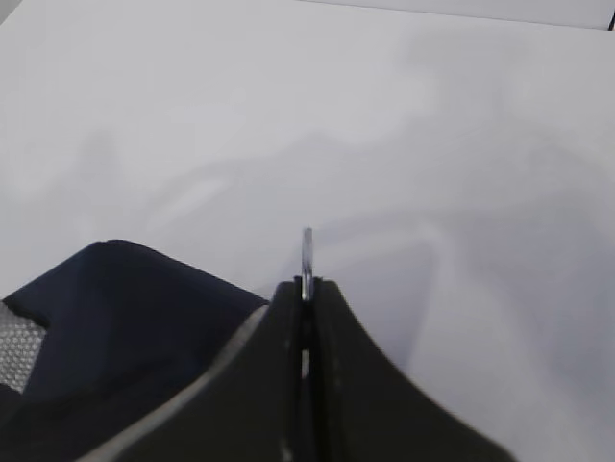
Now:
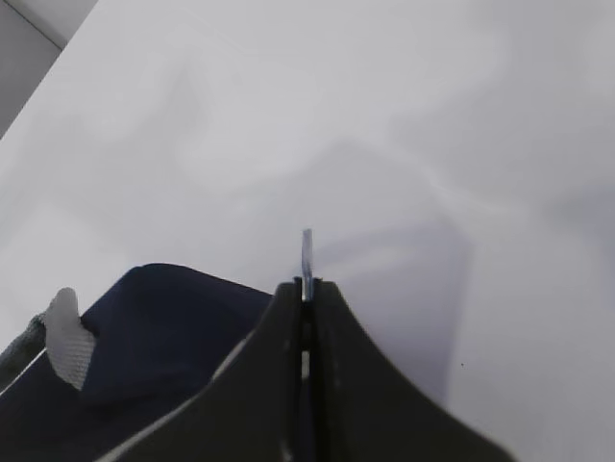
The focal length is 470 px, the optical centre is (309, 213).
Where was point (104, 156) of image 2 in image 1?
[21, 159]
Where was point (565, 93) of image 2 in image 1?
[473, 120]
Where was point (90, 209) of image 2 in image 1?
[3, 214]
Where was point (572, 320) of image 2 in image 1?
[474, 326]
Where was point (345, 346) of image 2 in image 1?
on the gripper
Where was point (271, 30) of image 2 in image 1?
[205, 43]
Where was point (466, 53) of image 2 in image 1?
[389, 79]
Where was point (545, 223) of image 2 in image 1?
[453, 237]
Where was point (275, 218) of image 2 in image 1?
[201, 227]
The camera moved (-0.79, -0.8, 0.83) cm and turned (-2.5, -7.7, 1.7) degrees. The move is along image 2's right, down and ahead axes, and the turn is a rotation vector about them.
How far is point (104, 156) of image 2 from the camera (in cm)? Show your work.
Match in image 1: (21, 159)
Lens distortion: small
Corrected for the turn = (21, 159) rotated by (2.5, 7.7, -1.7) degrees = (99, 150)
Shift in y = 150 − 156 = -6 px, too small to triangulate
Depth ≈ 51.5 cm
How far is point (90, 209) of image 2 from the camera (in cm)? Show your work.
Match in image 1: (3, 214)
Lens distortion: small
Corrected for the turn = (3, 214) rotated by (2.5, 7.7, -1.7) degrees = (86, 202)
Shift in y = 202 − 209 = -7 px, too small to triangulate
Depth ≈ 48.5 cm
